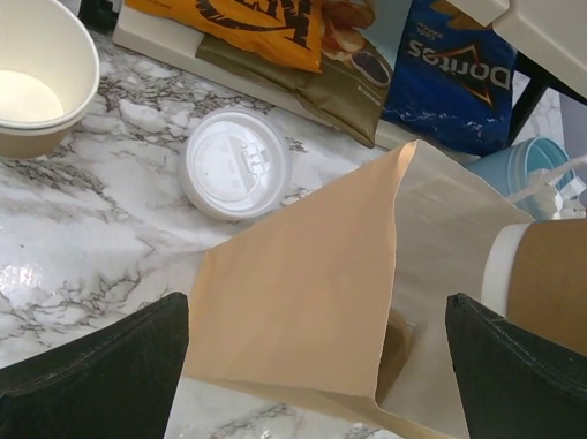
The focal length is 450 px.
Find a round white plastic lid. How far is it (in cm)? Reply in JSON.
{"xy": [234, 161], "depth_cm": 38.4}
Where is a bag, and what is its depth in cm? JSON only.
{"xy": [262, 10], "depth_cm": 39.1}
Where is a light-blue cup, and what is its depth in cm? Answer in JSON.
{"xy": [509, 167], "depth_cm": 46.3}
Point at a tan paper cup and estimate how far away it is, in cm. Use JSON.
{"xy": [31, 63], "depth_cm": 31.5}
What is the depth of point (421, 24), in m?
0.563
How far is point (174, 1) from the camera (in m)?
0.365
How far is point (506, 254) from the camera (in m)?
0.196
